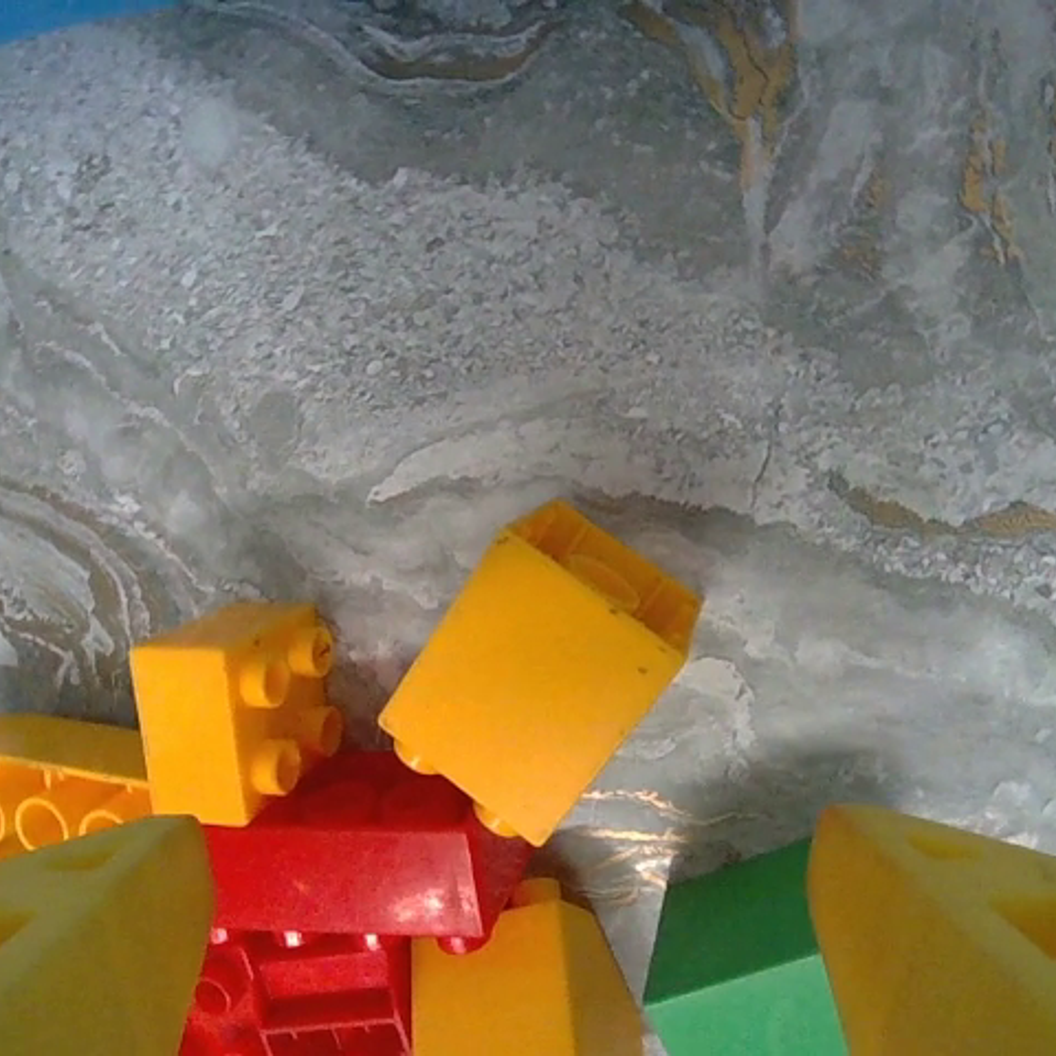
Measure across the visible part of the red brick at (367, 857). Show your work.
True span ≈ 3.3 cm
Edge pixels: (367, 934), (369, 752)
Span in the image = √((369 − 367)² + (934 − 752)²) = 182 px
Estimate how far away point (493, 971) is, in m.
0.15
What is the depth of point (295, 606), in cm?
16.5
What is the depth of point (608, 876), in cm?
16.1
